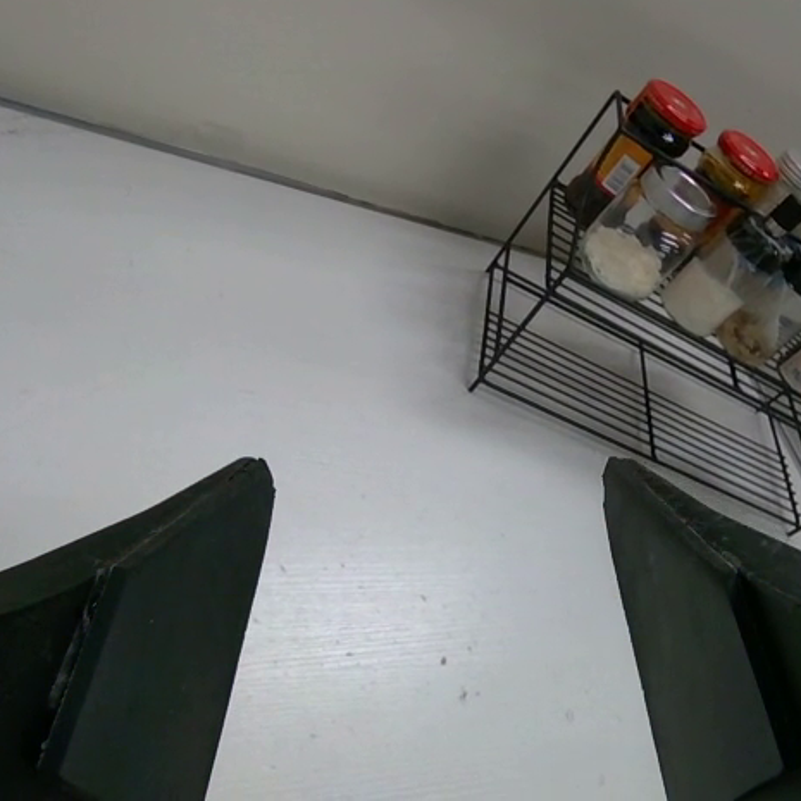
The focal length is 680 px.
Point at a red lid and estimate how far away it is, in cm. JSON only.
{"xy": [751, 159], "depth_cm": 60.3}
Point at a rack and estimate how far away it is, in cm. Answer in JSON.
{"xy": [598, 360], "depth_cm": 79.4}
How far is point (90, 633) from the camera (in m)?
0.077
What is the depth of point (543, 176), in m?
0.808
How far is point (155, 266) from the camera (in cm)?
55.6
